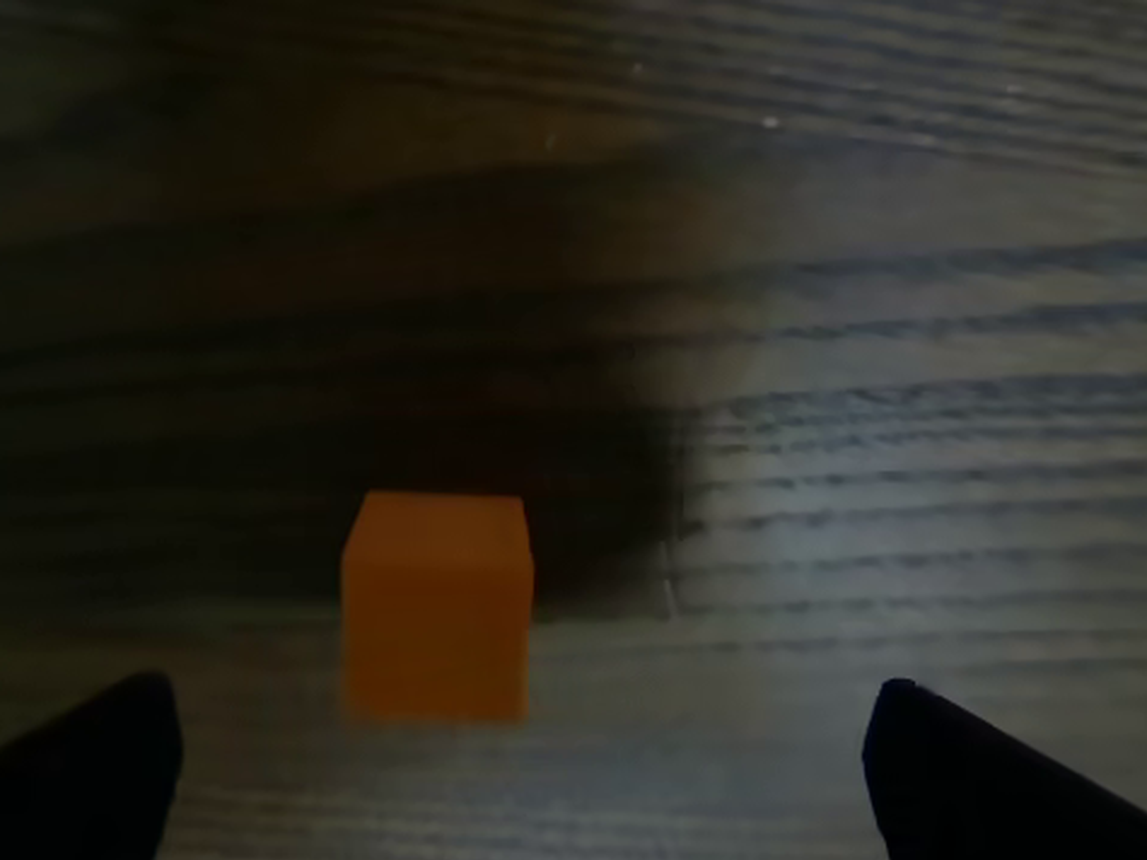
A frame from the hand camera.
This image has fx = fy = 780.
The camera is separated from the orange cube at 438,602 by 4.0 in.
The orange cube at 438,602 has a width of 1.0 in.
